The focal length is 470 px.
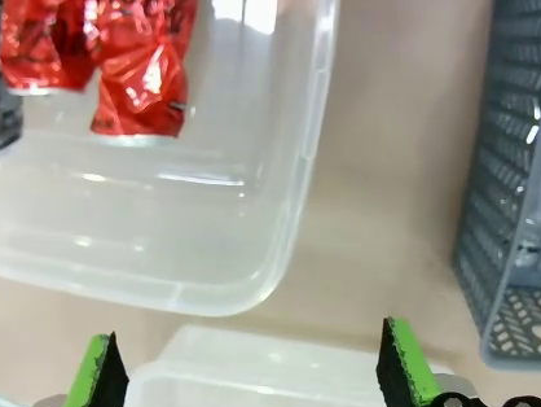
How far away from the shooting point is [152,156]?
14.19 inches

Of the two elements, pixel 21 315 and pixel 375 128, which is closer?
pixel 375 128

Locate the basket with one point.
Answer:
[496,166]

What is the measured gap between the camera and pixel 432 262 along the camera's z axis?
0.41 m

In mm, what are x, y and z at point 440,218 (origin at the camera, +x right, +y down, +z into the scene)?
(149, 12, 395)

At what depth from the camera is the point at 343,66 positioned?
0.36 m

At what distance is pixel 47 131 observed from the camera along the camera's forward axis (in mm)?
353

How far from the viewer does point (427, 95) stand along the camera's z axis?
36.3 cm

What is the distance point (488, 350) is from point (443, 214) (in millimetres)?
135

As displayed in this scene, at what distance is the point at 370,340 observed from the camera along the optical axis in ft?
1.43

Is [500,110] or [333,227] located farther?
[333,227]

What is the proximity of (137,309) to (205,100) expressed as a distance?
22.1 centimetres

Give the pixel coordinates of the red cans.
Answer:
(102, 30)

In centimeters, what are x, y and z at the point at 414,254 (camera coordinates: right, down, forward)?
(12.9, 4.4, 40.6)

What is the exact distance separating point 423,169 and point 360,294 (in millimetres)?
128

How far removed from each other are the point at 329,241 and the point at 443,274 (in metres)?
0.11

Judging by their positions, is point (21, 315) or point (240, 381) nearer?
point (240, 381)

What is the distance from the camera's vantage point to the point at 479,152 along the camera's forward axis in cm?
35.7

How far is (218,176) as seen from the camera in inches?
14.34
